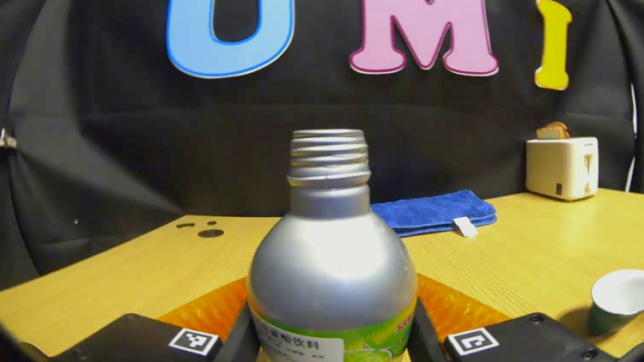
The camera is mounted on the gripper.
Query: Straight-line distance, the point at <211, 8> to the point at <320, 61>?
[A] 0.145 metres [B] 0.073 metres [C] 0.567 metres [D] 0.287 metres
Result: [D] 0.287 metres
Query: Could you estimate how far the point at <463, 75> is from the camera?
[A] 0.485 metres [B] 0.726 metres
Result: [A] 0.485 metres
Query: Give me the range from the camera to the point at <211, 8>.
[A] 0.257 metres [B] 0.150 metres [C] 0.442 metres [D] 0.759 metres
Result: [C] 0.442 metres
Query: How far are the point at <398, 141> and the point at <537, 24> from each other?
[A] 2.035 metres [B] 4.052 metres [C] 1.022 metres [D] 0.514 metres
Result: [D] 0.514 metres
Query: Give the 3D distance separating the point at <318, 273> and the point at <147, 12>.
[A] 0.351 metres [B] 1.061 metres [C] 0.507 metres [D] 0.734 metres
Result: [D] 0.734 metres
